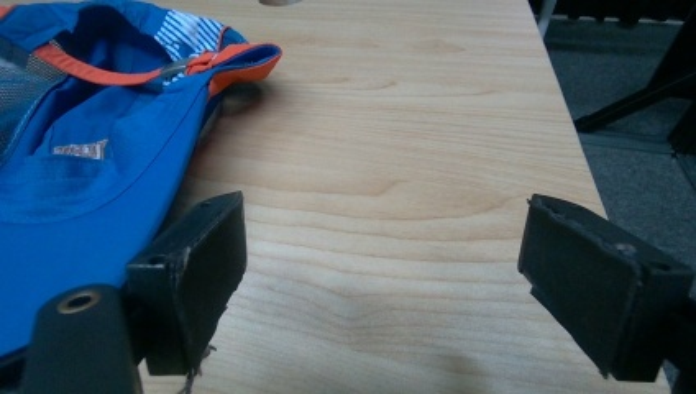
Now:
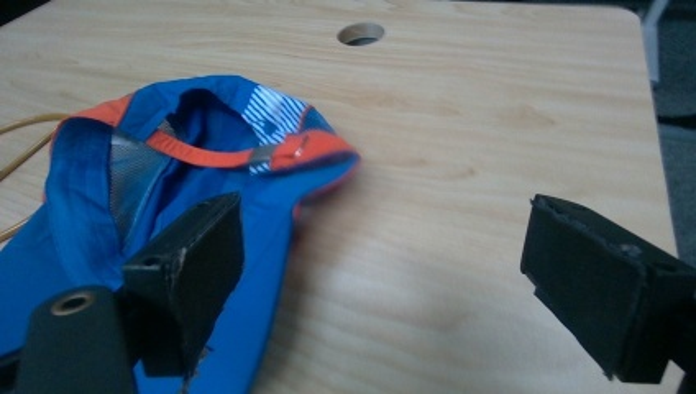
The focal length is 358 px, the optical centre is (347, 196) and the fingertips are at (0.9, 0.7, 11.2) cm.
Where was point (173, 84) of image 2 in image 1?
[70, 5]
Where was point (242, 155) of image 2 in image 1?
[153, 73]
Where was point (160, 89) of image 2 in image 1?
[53, 8]
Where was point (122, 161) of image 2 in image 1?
[2, 83]
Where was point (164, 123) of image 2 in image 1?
[58, 41]
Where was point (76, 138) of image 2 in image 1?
out of view
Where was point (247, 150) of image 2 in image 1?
[159, 68]
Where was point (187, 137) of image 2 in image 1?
[89, 61]
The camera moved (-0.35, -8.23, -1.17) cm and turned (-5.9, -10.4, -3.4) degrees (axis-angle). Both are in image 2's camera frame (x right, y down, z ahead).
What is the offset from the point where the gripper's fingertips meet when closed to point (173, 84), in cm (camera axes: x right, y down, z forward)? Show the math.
In image 1: (70, 5)
Lens distortion: small
Corrected for the turn = (70, 5) rotated by (5.9, 10.4, 3.4) degrees = (161, -34)
Disparity in y = -34 - 84 = -118 px
Pixels from centre = -34 - 196 = -230 px
Depth = (focal length × move down - pixels from centre × move ahead) / disparity = (358 × (-8.23) - (-230) × (-1.17)) / (-118) = (-2946.34 - 269.1) / (-118) = -3215.44 / (-118) = 27.2 cm
Right of the camera = (x - centre x) × depth / focal length = (173 - 347) × 27.2 / 358 = -13.2 cm
Down from the camera = (y - centre y) × depth / focal length = (84 - 196) × 27.2 / 358 = -8.5 cm
Offset = (right, down, depth) - fingertips = (-13.2, -8.5, 27.2) - (0.9, 0.7, 11.2) = (-14.1, -9.2, 16.0) cm
Between the fingers? no
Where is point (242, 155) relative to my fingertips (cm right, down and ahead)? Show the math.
In image 1: (153, 73)
Lens distortion: small
Corrected for the turn = (153, 73) rotated by (5.9, 10.4, 3.4) degrees = (232, 32)
Disparity in y = 32 - 155 = -123 px
Pixels from centre = 32 - 196 = -164 px
Depth = (focal length × move down - pixels from centre × move ahead) / disparity = (358 × (-8.23) - (-164) × (-1.17)) / (-123) = (-2946.34 - 191.88) / (-123) = -3138.22 / (-123) = 25.5 cm
Right of the camera = (x - centre x) × depth / focal length = (242 - 347) × 25.5 / 358 = -7.5 cm
Down from the camera = (y - centre y) × depth / focal length = (155 - 196) × 25.5 / 358 = -2.9 cm
Offset = (right, down, depth) - fingertips = (-7.5, -2.9, 25.5) - (0.9, 0.7, 11.2) = (-8.4, -3.6, 14.3) cm
Between the fingers? no
